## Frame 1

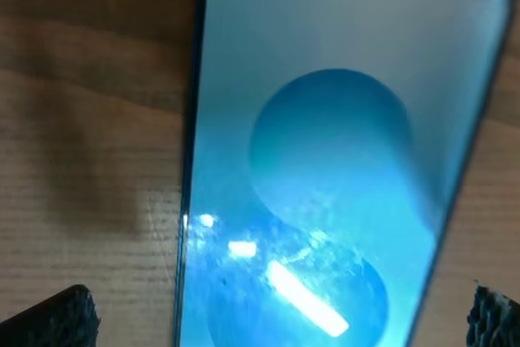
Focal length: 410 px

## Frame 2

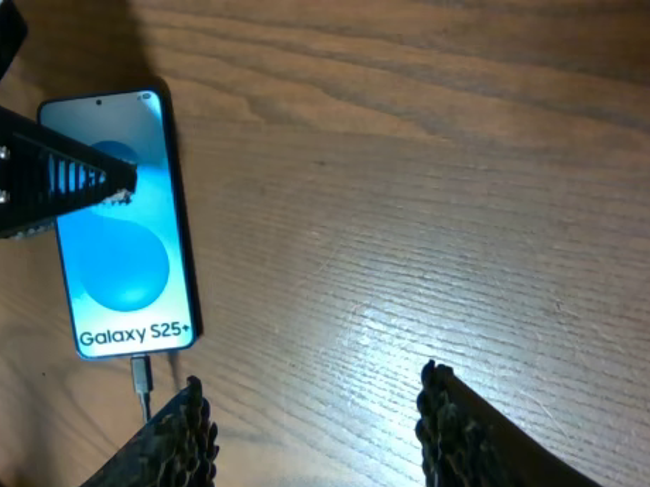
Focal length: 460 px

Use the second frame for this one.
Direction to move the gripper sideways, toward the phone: left.
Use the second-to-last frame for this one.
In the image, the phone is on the right.
